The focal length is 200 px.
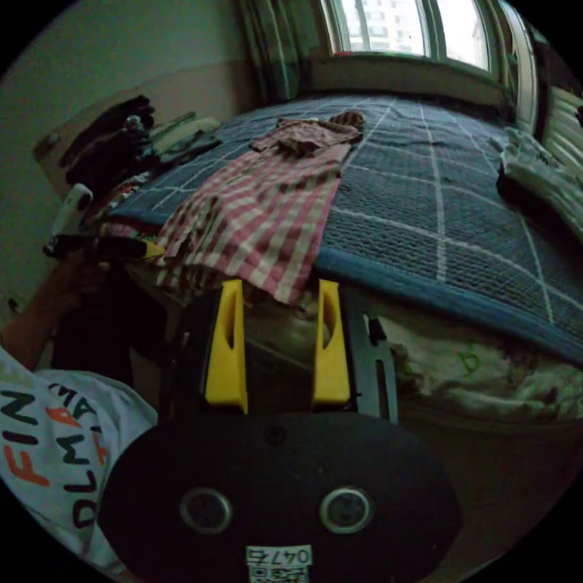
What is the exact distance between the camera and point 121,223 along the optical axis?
38.9cm

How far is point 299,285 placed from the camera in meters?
0.199

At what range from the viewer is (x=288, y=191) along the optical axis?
28.0cm

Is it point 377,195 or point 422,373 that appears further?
point 377,195

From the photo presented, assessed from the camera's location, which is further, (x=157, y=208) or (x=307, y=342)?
(x=157, y=208)

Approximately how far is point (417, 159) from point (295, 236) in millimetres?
378

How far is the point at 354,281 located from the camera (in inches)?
7.44

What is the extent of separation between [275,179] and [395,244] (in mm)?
229

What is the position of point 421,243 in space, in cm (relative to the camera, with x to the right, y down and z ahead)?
(15.5, -5.6, 20.0)

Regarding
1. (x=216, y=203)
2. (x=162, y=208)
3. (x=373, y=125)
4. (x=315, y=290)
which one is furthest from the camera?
(x=373, y=125)

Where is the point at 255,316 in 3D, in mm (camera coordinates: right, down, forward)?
(-39, 27, 205)

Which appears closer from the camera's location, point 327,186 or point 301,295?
point 301,295

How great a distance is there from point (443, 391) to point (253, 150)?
23.44 inches

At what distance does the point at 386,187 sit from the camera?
0.274m

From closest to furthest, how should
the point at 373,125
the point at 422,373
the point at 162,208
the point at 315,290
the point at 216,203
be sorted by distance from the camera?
the point at 422,373
the point at 315,290
the point at 216,203
the point at 162,208
the point at 373,125

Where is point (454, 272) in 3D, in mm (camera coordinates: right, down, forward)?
(176, -19, 169)

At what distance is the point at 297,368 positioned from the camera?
0.592ft

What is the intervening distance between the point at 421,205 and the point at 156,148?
40.68 inches

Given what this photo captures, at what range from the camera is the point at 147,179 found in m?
0.549

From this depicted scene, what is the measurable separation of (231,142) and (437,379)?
849mm

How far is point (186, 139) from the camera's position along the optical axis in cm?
60.5

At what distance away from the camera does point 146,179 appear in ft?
1.792

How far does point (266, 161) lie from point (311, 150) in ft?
0.319
